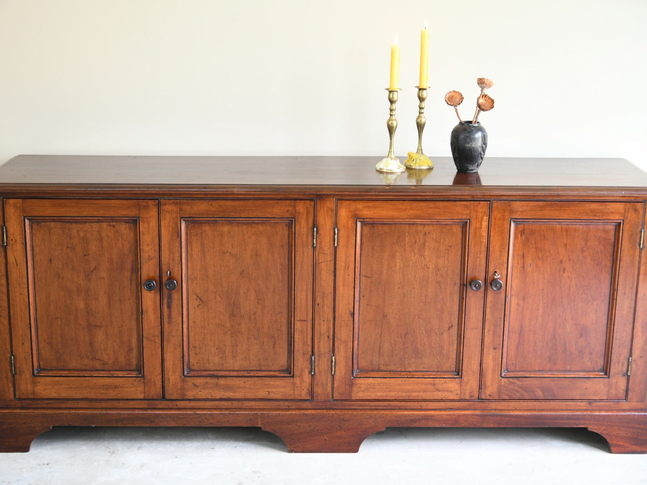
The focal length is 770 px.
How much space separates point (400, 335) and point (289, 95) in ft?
3.33

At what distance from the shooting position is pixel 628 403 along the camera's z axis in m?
2.57

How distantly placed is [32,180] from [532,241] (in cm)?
160

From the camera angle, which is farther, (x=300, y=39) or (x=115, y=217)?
(x=300, y=39)

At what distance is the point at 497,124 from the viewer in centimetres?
294

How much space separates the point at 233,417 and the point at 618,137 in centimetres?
178

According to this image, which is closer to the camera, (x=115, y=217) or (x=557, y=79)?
(x=115, y=217)

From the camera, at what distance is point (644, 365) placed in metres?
2.54

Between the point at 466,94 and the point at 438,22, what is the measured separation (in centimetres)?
29

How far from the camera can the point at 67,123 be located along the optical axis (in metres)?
2.91

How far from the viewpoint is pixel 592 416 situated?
2.57 m

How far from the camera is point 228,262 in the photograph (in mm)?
2455

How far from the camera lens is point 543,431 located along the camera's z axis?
2737mm

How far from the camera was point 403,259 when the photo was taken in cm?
246

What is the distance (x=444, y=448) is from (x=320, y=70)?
1.44 meters

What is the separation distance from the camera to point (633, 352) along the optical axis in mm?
2533

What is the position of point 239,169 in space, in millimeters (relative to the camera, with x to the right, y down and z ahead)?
(-289, -250, 2643)

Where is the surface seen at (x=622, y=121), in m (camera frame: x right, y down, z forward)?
(1.14, -0.46, 2.94)

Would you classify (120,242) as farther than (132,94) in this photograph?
No

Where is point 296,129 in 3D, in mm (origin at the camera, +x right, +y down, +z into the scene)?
(-102, -432, 2935)

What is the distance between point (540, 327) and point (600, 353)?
8.7 inches
